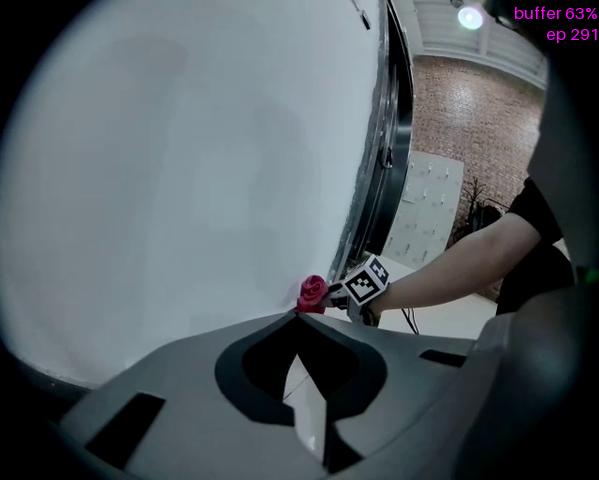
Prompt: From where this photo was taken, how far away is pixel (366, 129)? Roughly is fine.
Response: 40 centimeters

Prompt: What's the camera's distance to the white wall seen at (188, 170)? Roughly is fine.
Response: 13 centimeters

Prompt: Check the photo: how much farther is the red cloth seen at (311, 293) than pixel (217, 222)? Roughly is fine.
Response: 17 centimeters

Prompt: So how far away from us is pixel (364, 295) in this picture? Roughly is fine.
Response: 25 centimeters

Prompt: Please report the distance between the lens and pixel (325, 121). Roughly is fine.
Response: 25 centimeters

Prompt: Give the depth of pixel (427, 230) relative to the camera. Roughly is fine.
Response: 150 centimeters

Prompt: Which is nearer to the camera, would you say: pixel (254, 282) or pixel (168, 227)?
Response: Pixel (168, 227)

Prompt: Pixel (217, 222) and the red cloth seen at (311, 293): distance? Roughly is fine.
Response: 28 centimeters

